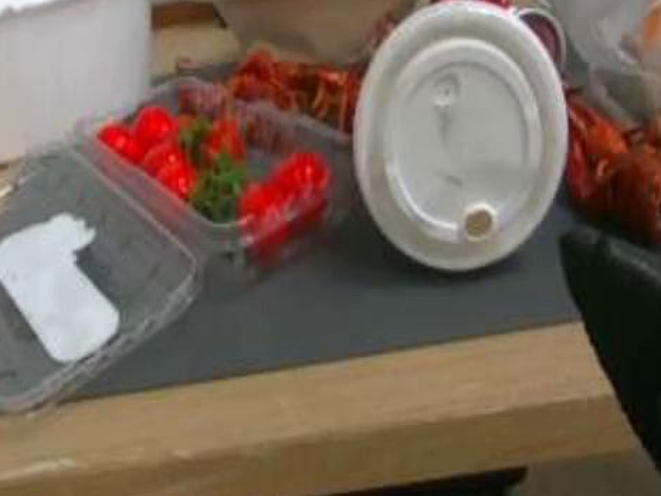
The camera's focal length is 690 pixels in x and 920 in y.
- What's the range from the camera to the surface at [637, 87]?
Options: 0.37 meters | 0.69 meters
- 0.37 meters
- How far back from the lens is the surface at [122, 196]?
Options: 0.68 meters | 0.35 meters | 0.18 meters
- 0.35 meters
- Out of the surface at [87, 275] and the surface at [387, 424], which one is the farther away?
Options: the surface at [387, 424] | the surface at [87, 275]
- the surface at [87, 275]
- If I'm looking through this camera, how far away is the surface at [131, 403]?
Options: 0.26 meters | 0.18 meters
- 0.26 meters
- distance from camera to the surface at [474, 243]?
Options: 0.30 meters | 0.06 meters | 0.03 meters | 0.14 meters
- 0.30 meters
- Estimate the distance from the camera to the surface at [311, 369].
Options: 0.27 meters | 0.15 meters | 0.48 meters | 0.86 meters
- 0.27 meters
